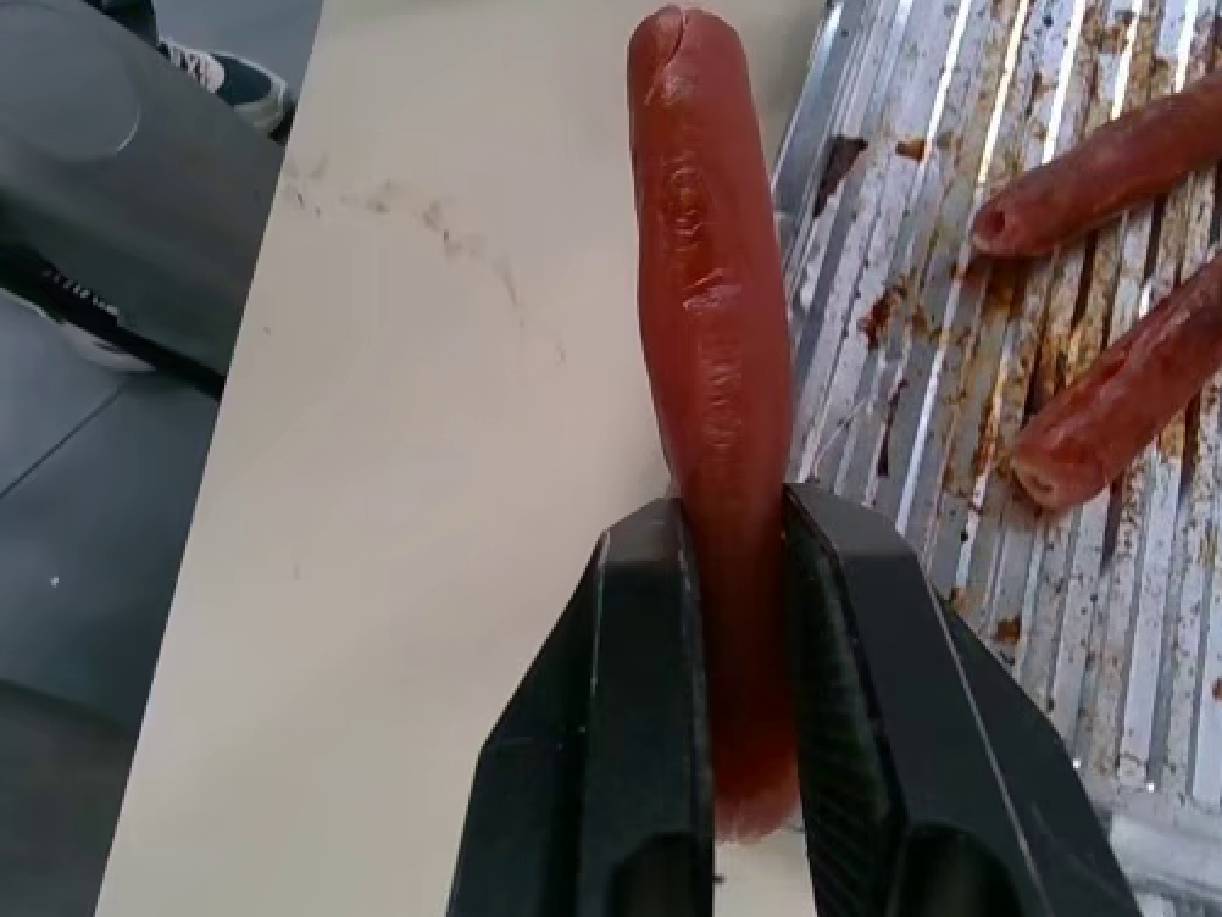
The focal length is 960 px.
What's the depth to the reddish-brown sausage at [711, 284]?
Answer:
Roughly 92 millimetres
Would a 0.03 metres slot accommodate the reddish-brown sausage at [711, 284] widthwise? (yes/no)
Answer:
Yes
